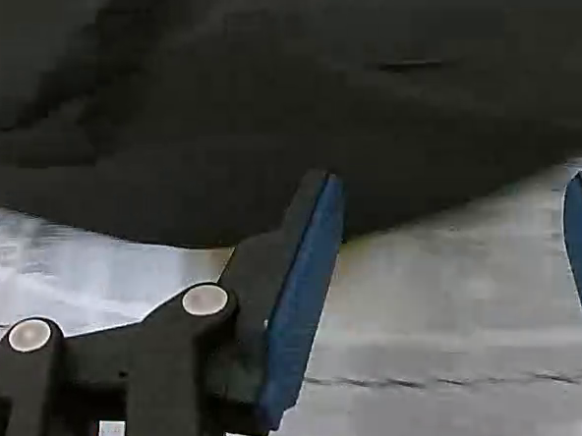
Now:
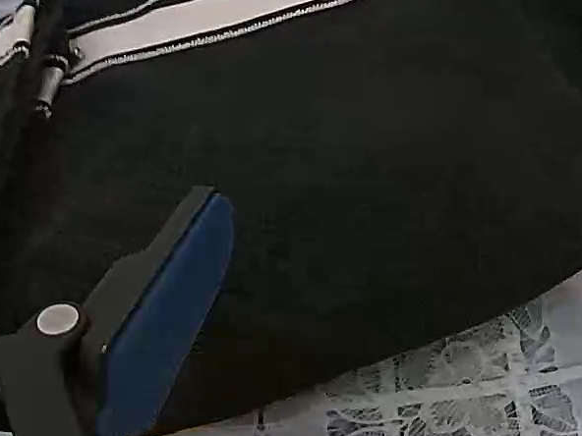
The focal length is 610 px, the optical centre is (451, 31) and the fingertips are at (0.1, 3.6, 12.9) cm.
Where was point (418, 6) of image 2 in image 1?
out of view
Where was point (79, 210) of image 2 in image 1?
[234, 5]
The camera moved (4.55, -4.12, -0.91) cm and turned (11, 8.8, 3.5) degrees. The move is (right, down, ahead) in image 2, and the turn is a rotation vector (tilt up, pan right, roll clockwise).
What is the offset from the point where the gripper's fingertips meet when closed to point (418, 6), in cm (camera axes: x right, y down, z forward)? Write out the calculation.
Match in image 1: out of view, so can't triangulate
Depth by eye ≈ 29.6 cm
Right of the camera = (x - centre x) * depth / focal length = (418 - 451) * 29.6 / 610 = -1.6 cm
Down from the camera = (y - centre y) * depth / focal length = (6 - 31) * 29.6 / 610 = -1.2 cm
Offset = (right, down, depth) - fingertips = (-1.6, -1.2, 29.6) - (0.1, 3.6, 12.9) = (-1.7, -4.8, 16.7) cm
Between the fingers? no
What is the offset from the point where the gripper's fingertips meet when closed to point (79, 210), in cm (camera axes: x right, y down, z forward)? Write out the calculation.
Match in image 1: (234, 5)
Lens distortion: too large to triangulate
Depth by eye ≈ 20.7 cm
Right of the camera ≈ -15.2 cm
Down from the camera ≈ 7.3 cm
Offset = (right, down, depth) - fingertips = (-15.2, 7.3, 20.7) - (0.1, 3.6, 12.9) = (-15.3, 3.7, 7.8) cm
Between the fingers? no
